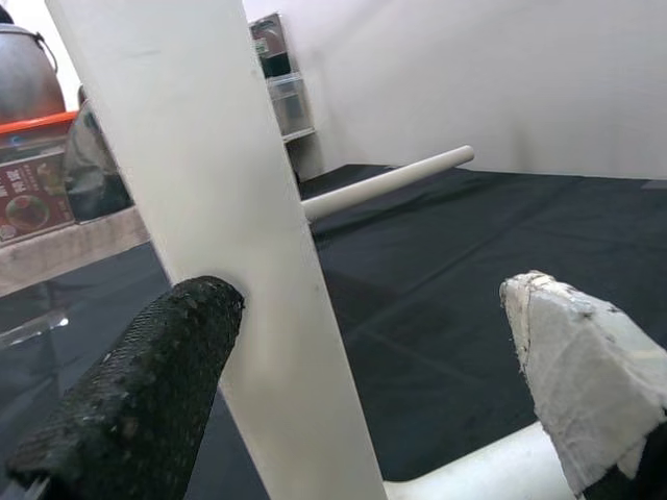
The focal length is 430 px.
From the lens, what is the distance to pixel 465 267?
0.436 metres

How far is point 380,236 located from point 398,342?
235mm

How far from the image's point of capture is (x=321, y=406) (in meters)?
0.116

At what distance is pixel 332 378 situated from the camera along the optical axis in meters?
0.116

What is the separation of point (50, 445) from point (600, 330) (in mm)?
82

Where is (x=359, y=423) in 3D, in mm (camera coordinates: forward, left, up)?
(124, -6, -52)

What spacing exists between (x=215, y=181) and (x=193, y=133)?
0.037 ft

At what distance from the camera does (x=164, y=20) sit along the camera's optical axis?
0.287 feet

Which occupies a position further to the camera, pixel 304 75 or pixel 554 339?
pixel 304 75

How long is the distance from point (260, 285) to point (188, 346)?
33 millimetres

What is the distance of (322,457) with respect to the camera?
119mm

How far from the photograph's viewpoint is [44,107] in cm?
110.6

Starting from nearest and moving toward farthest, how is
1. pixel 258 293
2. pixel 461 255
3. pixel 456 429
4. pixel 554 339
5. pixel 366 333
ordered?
pixel 554 339 → pixel 258 293 → pixel 456 429 → pixel 366 333 → pixel 461 255

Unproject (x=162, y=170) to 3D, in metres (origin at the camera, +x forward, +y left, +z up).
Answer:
(0.093, 0.039, 0.017)

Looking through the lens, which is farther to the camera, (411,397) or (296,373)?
(411,397)

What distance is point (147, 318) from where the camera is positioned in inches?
2.87

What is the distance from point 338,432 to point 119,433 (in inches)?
3.02

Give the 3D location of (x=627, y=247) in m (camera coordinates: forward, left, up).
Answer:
(0.400, -0.276, 0.000)

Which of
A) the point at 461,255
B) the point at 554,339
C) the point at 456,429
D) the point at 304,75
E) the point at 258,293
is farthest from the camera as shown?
the point at 304,75

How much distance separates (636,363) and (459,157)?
657mm

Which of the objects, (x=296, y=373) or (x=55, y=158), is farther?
(x=55, y=158)

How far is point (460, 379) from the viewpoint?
0.946 feet

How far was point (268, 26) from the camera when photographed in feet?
3.362
